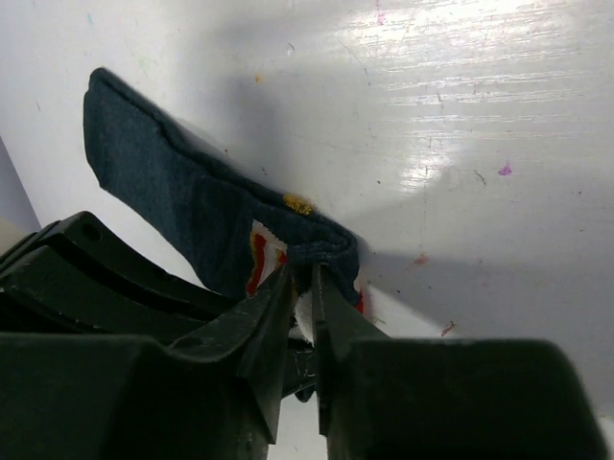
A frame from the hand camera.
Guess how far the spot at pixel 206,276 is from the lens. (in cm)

21.2

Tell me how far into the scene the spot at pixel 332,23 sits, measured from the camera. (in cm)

11.7

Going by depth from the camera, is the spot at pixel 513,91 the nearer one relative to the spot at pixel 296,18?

yes

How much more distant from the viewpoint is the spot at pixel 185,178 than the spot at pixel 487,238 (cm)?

8.3

